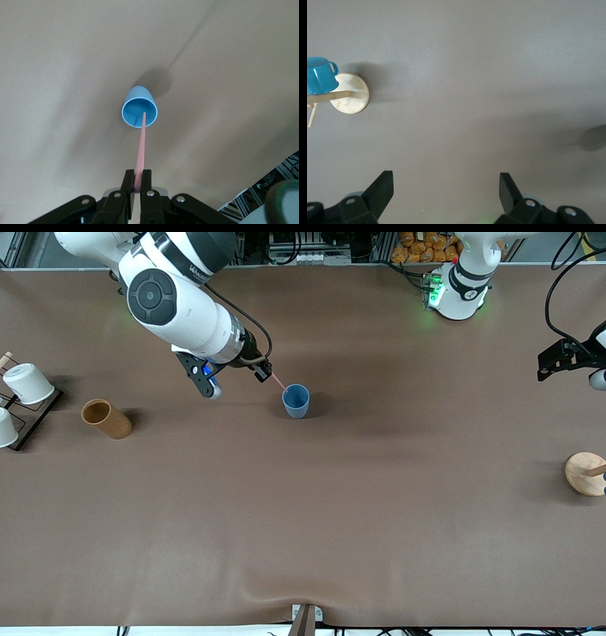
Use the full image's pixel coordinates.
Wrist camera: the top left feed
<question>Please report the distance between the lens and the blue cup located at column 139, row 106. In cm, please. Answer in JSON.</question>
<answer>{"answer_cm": 47.6}</answer>
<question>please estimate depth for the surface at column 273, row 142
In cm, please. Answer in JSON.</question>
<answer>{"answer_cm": 61.3}</answer>
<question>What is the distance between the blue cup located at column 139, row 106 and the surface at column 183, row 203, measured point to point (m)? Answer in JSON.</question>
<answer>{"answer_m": 0.381}</answer>
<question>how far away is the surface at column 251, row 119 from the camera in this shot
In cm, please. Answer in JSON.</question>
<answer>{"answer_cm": 55.9}</answer>
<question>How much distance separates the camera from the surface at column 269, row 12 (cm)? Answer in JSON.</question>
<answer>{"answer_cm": 41.6}</answer>
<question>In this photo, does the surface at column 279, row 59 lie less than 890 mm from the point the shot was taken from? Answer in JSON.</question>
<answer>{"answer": true}</answer>
